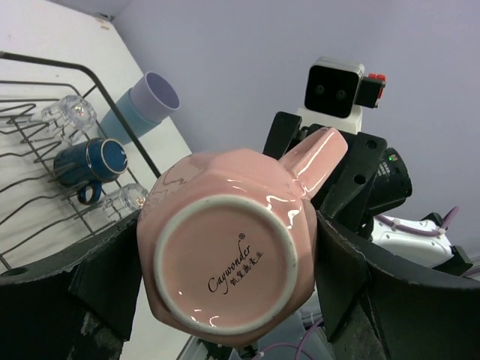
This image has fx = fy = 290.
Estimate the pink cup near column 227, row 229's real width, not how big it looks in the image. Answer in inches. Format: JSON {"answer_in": 2.8}
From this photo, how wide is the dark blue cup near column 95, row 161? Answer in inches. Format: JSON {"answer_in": 3.6}
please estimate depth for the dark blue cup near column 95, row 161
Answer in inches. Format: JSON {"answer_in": 14.9}
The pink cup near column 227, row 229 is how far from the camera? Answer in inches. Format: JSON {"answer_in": 4.3}
